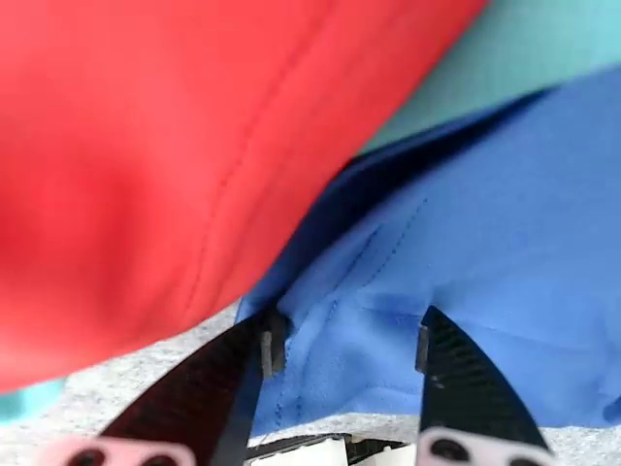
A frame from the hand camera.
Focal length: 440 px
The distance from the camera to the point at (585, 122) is 80 mm.
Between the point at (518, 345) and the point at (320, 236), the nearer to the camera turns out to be the point at (320, 236).
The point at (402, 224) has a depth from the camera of 96 mm.
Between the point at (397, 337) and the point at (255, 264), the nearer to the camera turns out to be the point at (255, 264).
